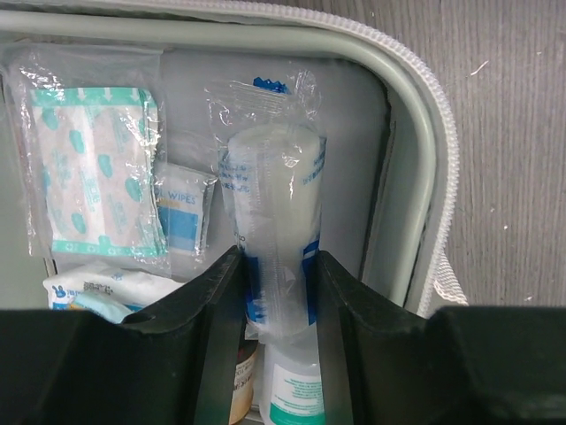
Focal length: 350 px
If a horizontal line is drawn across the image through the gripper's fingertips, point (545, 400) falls below it.
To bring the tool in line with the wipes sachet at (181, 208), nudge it left.
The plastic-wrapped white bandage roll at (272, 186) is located 4.6 cm from the end effector's fingertips.
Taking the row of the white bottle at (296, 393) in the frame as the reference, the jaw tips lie above it.
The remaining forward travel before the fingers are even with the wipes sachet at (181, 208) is 3.7 cm.
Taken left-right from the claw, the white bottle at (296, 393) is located 0.9 cm to the right.
